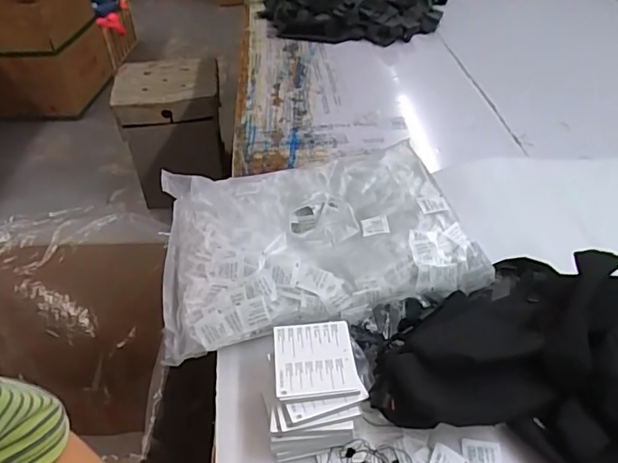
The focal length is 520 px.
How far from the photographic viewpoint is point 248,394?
648 mm

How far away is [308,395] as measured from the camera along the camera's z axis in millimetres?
568

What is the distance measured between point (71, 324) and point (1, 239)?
27.0cm

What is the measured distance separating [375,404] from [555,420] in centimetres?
20.2

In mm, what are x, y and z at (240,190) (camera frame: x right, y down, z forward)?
(-115, -69, 868)

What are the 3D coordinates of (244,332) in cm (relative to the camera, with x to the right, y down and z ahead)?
(-8.5, 13.4, 68.0)

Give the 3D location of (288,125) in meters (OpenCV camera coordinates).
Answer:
(-0.049, -0.260, 1.270)

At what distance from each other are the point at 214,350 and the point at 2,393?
442mm

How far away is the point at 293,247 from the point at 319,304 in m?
0.097

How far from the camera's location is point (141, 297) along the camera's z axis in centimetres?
113.8

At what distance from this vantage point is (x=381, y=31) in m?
1.778

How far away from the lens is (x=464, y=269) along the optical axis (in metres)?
0.736

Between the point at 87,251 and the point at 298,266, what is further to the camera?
the point at 87,251

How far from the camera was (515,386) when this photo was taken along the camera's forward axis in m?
0.570

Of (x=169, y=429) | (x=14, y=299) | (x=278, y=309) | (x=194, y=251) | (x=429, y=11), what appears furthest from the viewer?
(x=429, y=11)

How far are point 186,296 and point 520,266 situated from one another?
1.603 feet

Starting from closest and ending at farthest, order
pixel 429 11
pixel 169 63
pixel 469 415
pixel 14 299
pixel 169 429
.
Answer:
pixel 469 415 < pixel 169 429 < pixel 14 299 < pixel 429 11 < pixel 169 63

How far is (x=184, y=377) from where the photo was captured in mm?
920

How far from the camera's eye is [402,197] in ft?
2.772

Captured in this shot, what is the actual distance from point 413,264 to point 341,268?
0.101 metres

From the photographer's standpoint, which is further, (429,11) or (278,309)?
(429,11)

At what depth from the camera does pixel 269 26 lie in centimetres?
195.2

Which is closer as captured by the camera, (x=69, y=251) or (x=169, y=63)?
(x=69, y=251)
